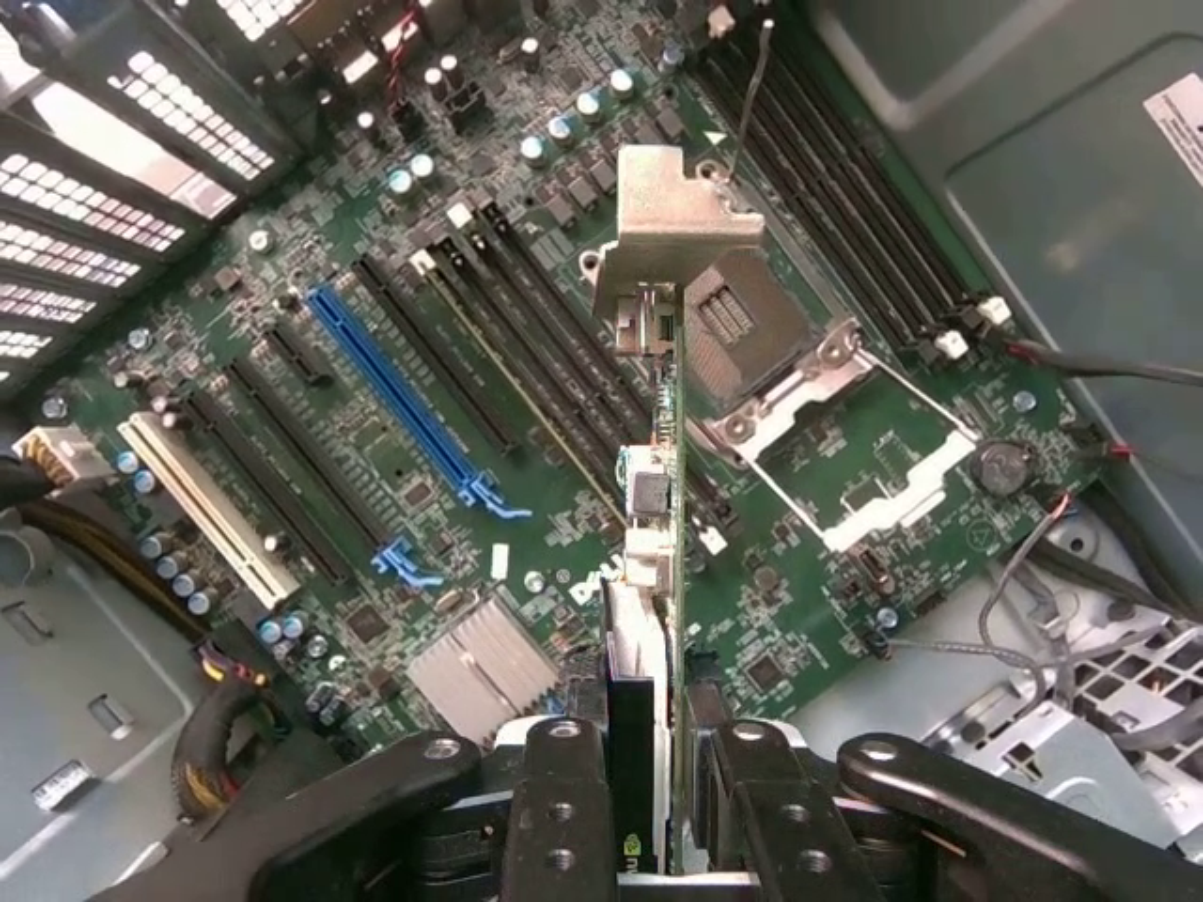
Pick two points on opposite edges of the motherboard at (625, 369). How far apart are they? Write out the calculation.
Physical span ≈ 30.5 cm
Opposite edges: (259, 636), (905, 166)
Span in pixels = √((905 - 259)² + (636 - 166)²) = 799 px
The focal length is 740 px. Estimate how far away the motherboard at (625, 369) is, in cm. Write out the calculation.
Depth = focal length × physical span / span in pixels = 740 × 30.5 / 799 = 28.2 cm
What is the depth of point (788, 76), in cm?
27.7
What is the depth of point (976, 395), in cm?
29.1
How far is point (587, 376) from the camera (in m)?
0.280
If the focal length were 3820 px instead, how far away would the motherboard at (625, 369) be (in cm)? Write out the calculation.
Depth = focal length × physical span / span in pixels = 3820 × 30.5 / 799 = 145.8 cm
